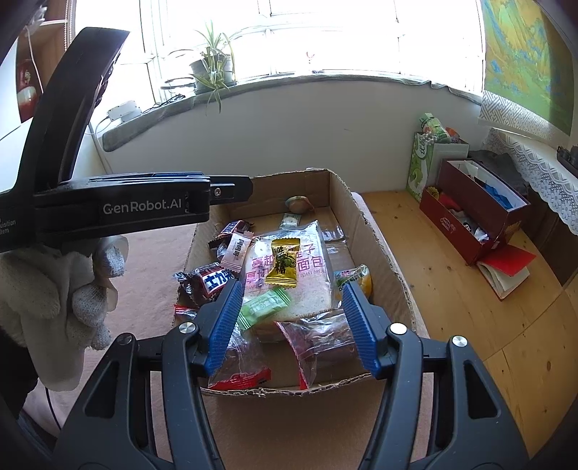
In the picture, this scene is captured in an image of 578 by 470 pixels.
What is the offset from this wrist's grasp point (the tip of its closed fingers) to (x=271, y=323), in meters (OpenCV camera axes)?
(-0.015, 0.036, 0.030)

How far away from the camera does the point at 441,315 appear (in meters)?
0.40

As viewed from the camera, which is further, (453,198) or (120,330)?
(453,198)

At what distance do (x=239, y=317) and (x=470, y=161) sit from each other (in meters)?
0.88

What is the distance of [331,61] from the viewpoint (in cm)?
107.6

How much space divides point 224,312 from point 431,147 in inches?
29.86

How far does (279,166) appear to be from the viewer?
72.3cm

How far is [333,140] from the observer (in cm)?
67.8

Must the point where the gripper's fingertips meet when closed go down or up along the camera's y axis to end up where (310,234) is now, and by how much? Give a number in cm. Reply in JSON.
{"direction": "up", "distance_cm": 3.1}

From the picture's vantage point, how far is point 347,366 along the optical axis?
0.469 feet

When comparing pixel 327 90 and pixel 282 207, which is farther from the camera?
pixel 327 90

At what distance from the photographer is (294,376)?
156mm

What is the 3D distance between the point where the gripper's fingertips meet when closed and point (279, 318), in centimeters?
4.7

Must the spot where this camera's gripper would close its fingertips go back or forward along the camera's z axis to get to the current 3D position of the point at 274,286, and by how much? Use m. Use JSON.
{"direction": "forward", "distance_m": 0.054}

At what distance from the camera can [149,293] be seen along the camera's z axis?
9.63 inches

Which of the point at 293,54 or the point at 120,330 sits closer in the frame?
the point at 120,330

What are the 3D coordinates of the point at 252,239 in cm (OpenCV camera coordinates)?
(-4.1, 1.2, 23.8)

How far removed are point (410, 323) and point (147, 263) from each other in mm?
343

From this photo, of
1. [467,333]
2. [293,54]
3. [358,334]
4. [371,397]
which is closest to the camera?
[358,334]

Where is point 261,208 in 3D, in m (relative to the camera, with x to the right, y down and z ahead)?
(-0.041, -0.028, 0.315)

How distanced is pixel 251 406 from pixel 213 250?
0.568 feet

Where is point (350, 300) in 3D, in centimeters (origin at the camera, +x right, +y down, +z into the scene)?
(2.9, 3.5, 10.2)

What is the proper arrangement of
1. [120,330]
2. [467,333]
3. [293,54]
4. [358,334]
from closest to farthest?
1. [358,334]
2. [120,330]
3. [467,333]
4. [293,54]

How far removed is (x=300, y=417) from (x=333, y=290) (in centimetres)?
11.3

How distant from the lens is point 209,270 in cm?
19.0

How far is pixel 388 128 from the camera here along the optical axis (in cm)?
65.6

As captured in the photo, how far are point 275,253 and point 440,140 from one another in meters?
0.69
